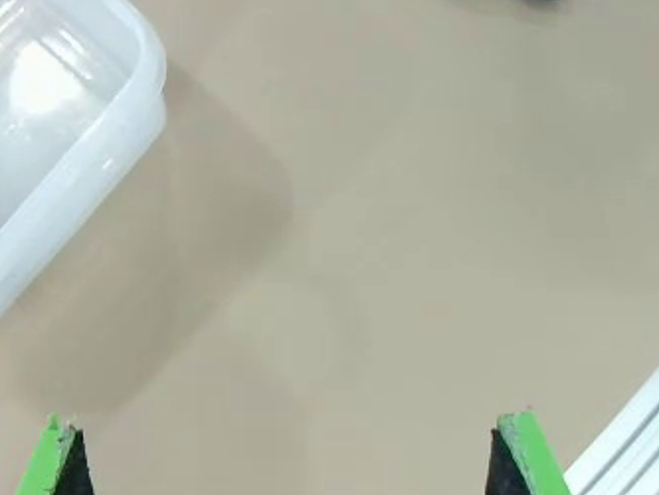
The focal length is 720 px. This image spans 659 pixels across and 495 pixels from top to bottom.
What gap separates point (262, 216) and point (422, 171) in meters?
0.11

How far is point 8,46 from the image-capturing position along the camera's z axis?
0.49 meters

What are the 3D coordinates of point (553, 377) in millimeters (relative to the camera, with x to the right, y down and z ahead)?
(150, 86, 460)

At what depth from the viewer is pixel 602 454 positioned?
59.1 centimetres

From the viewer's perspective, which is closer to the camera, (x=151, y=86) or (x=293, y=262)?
(x=151, y=86)

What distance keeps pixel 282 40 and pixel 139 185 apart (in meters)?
0.14

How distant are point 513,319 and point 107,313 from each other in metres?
0.27

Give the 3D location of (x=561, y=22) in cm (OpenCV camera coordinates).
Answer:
(17.2, -16.5, 49.6)

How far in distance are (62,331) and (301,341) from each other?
166mm

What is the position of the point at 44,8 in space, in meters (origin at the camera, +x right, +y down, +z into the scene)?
(-0.209, -0.177, 0.482)

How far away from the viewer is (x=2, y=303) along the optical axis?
45.5 cm

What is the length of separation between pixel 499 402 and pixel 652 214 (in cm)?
17.1

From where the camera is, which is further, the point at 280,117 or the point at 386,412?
the point at 280,117

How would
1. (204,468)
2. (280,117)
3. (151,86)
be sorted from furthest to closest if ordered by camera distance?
(280,117)
(204,468)
(151,86)

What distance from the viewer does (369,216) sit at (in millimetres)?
478

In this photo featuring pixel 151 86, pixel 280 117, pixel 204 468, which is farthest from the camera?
pixel 280 117

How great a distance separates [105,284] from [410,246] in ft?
0.68

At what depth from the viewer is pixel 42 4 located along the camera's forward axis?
0.48m

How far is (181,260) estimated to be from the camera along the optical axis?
47.6cm

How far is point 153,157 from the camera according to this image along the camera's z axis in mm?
487

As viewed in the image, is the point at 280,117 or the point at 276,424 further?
the point at 280,117

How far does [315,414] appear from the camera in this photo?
46.0cm

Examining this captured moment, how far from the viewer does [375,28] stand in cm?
49.7
